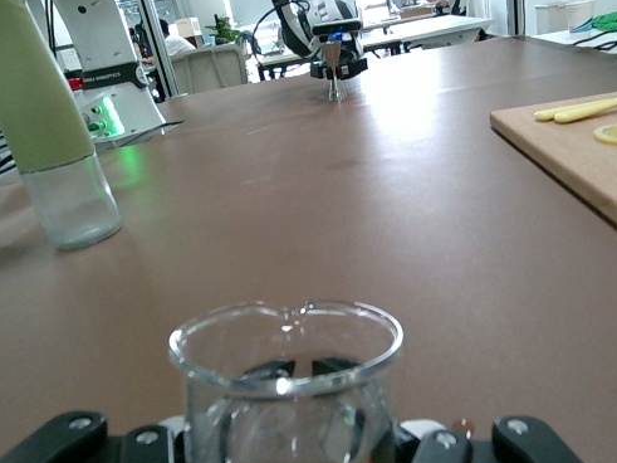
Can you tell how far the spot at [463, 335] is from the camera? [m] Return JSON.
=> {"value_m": 0.254}
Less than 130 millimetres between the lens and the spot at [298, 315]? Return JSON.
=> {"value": false}
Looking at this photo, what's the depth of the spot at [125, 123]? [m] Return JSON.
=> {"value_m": 1.021}
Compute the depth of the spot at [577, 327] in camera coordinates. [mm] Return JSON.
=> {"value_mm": 238}
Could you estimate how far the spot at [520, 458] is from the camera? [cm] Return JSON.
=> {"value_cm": 9.6}
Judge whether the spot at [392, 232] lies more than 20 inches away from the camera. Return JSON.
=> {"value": false}
